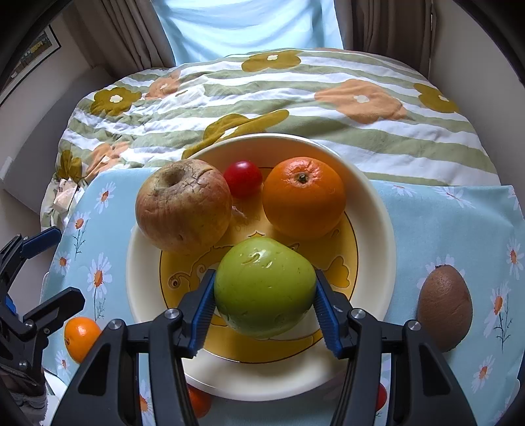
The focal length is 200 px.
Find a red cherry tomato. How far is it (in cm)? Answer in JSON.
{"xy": [242, 178], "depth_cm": 15.6}
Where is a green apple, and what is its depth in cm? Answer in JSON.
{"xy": [264, 287], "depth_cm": 8.8}
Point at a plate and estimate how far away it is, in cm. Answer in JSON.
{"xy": [377, 209], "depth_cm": 11.7}
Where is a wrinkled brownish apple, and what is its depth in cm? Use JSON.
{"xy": [183, 206], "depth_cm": 10.8}
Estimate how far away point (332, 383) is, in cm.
10.4
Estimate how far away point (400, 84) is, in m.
0.496
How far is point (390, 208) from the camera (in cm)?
15.1
